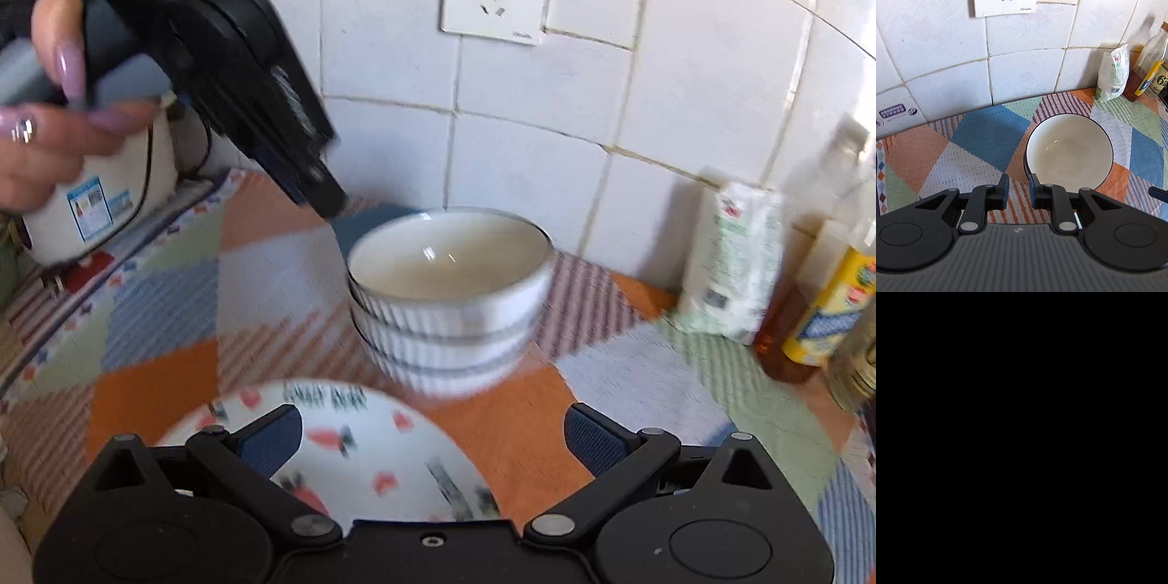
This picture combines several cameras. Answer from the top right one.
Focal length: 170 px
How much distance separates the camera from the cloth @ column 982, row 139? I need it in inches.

12.5 inches

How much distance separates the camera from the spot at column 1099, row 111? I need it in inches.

14.7 inches

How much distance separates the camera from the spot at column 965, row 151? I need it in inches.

12.0 inches

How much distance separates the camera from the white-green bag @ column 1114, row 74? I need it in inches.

12.2 inches

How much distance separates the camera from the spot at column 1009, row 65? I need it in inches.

10.9 inches

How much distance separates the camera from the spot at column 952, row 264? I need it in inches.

1.6 inches

